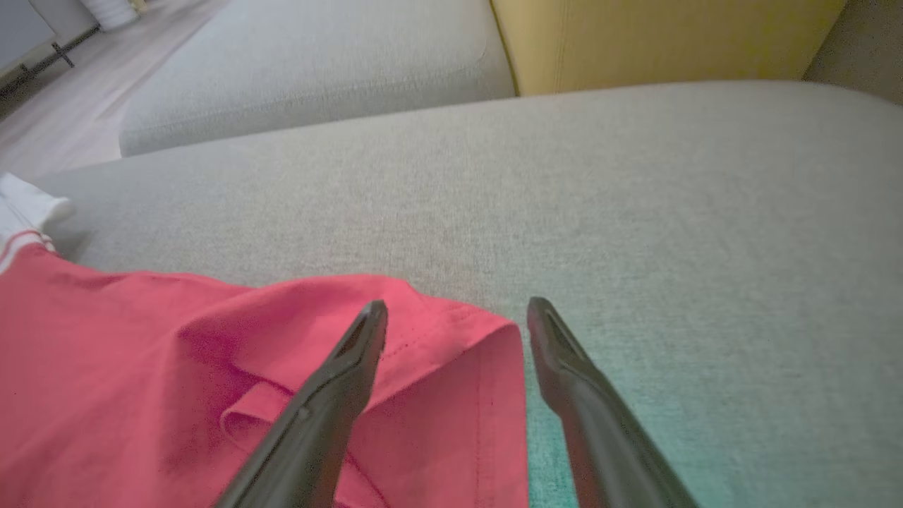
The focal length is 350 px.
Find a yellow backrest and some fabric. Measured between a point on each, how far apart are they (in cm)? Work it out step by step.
Yellow backrest: at (584, 44), depth ~ 34.0 cm
Fabric: at (290, 64), depth ~ 43.3 cm
Difference across the image ~ 34.0 cm
Depth difference = 43.3 - 34.0 = 9.3 cm
Straight-line distance = sqrt(difference across the image**2 + depth difference**2) = sqrt(34.0**2 + 9.3**2) = 35.2 cm
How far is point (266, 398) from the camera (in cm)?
12.1
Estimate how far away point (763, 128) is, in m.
0.22
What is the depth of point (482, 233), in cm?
18.0
